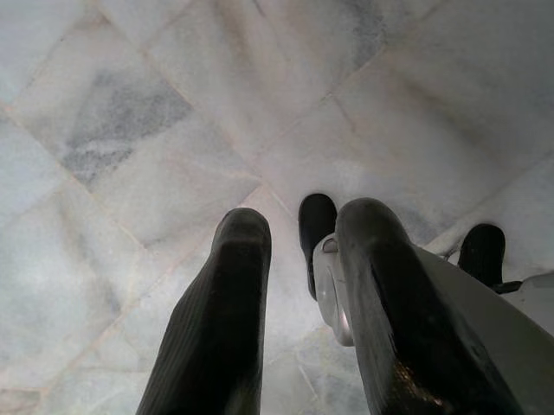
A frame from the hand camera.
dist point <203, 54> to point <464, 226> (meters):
0.559
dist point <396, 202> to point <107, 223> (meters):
0.534
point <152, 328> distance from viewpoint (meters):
0.672
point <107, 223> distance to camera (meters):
0.656
